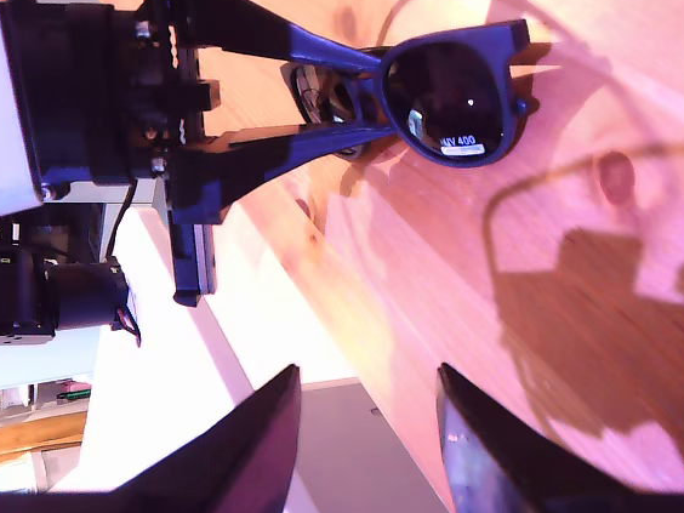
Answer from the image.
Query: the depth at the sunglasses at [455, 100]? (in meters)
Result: About 0.191 m.
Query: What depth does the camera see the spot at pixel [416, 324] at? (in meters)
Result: I'd say 0.241 m.
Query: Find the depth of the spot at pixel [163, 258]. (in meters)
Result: The camera is 0.491 m from the spot at pixel [163, 258].
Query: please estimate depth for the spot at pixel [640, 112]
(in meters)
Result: Depth: 0.160 m.
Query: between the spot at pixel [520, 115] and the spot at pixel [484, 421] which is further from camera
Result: It's the spot at pixel [520, 115].
